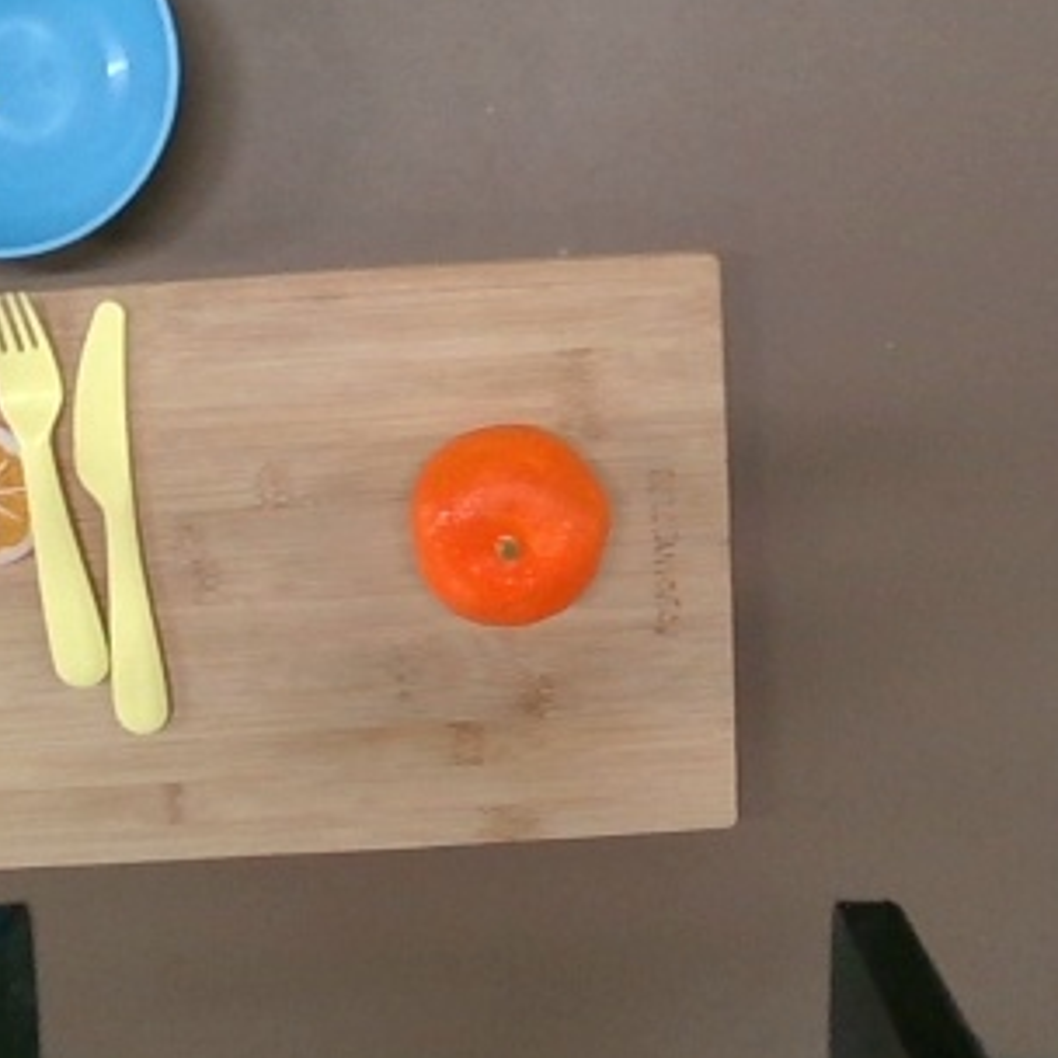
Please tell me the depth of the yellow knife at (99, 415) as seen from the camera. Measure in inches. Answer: approximately 20.6 inches
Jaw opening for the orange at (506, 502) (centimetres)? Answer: approximately 7.0 centimetres
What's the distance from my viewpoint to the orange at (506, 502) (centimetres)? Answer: approximately 47.6 centimetres
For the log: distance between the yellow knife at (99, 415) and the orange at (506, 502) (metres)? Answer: approximately 0.168 metres
